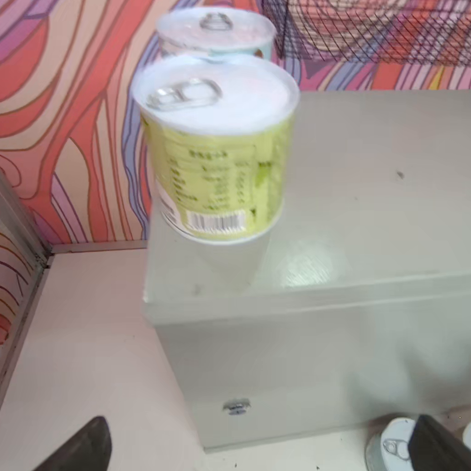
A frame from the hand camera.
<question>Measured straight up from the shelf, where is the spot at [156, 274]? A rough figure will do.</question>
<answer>About 14 inches.</answer>
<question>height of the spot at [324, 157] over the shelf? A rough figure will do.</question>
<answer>About 14 inches.</answer>
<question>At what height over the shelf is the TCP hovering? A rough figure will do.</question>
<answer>About 15 inches.</answer>
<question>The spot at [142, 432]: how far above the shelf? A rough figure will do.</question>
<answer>About 0 inches.</answer>
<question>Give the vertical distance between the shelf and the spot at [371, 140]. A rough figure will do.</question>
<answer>About 14 inches.</answer>
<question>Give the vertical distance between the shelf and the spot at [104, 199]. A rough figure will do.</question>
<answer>About 4 inches.</answer>
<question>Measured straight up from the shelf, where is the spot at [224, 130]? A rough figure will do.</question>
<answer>About 16 inches.</answer>
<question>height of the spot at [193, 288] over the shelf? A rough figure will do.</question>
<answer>About 14 inches.</answer>
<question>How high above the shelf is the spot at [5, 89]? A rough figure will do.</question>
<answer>About 11 inches.</answer>
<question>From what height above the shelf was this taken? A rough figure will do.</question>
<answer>About 19 inches.</answer>
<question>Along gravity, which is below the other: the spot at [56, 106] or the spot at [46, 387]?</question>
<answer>The spot at [46, 387].</answer>
